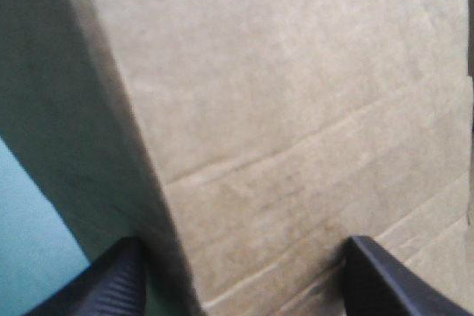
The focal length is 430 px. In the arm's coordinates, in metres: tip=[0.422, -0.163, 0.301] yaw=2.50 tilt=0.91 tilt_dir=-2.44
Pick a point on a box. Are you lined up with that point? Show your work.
Box: pixel (302, 96)
Spot straight below the gripper: (251, 267)
Offset right in the picture ≈ 0.001 m
Offset up in the picture ≈ 0.028 m
Picture right, in the arm's axes = (cos(yaw), sin(yaw)) = (cos(2.50), sin(2.50)) = (-0.801, 0.598)
Picture up, in the arm's axes = (-sin(yaw), cos(yaw)) = (-0.598, -0.801)
Move = offset right × picture right + offset up × picture up = 0.001 × (-0.801, 0.598) + 0.028 × (-0.598, -0.801) = (-0.018, -0.022) m
Goal = tip + move = (0.422, -0.163) + (-0.018, -0.022) = (0.404, -0.185) m
Distance to move = √((-0.018)² + (-0.022)²) = 0.028 m
Lined up (within 0.02 m)? 0.028 ≥ 0.02, so no
